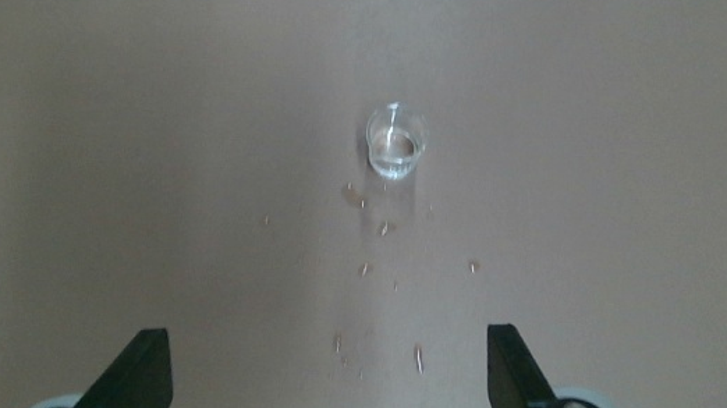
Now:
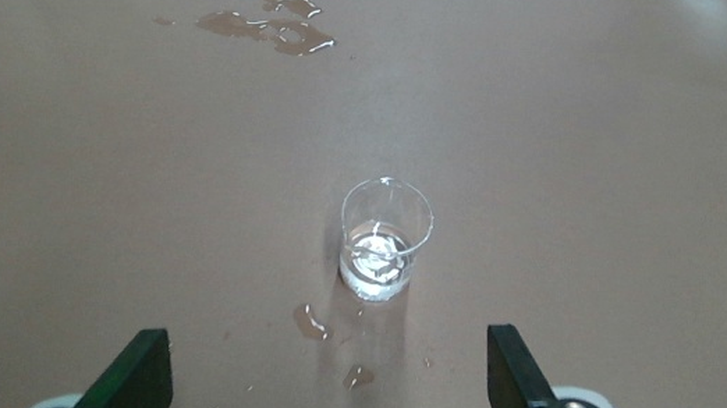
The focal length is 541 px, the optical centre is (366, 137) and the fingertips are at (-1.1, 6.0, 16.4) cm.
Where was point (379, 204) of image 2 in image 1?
[392, 119]
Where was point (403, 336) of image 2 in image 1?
[413, 201]
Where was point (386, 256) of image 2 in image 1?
[400, 151]
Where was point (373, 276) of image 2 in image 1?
[392, 164]
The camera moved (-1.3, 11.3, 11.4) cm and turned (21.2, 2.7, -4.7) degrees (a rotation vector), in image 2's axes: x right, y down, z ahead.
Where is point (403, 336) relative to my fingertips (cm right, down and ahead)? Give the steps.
Same point in image 1: (413, 201)
Lens distortion: small
Without the rotation = (413, 201) rotated by (-21.2, -2.7, 4.7) degrees = (376, 426)
Parallax in y = 426 − 336 = 90 px
Pixels from centre = 426 − 137 = 289 px
Depth = (focal length × move down − pixels from centre × move ahead) ÷ parallax = (541 × 11.3 − 289 × 11.4) ÷ 90 = (6113.3 − 3294.6) ÷ 90 = 2818.7 ÷ 90 = 31.3 cm
Right of the camera = (x − centre x) × depth ÷ focal length = (403 − 366) × 31.3 ÷ 541 = 2.1 cm
Down from the camera = (y − centre y) × depth ÷ focal length = (336 − 137) × 31.3 ÷ 541 = 11.5 cm
From the fingertips = (right, down, depth) − fingertips = (2.1, 11.5, 31.3) − (-1.1, 6.0, 16.4) = (3.2, 5.5, 14.9) cm
Between the fingers? no
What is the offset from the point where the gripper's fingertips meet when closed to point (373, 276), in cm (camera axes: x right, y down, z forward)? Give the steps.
Same point in image 1: (392, 164)
Lens distortion: small
Without the rotation = (392, 164) rotated by (-21.2, -2.7, 4.7) degrees = (356, 379)
Parallax in y = 379 − 276 = 103 px
Pixels from centre = 379 − 137 = 242 px
Depth = (focal length × move down − pixels from centre × move ahead) ÷ parallax = (541 × 11.3 − 242 × 11.4) ÷ 103 = (6113.3 − 2758.8) ÷ 103 = 3354.5 ÷ 103 = 32.6 cm
Right of the camera = (x − centre x) × depth ÷ focal length = (373 − 366) × 32.6 ÷ 541 = 0.4 cm
Down from the camera = (y − centre y) × depth ÷ focal length = (276 − 137) × 32.6 ÷ 541 = 8.4 cm
From the fingertips = (right, down, depth) − fingertips = (0.4, 8.4, 32.6) − (-1.1, 6.0, 16.4) = (1.5, 2.4, 16.2) cm
Between the fingers? no
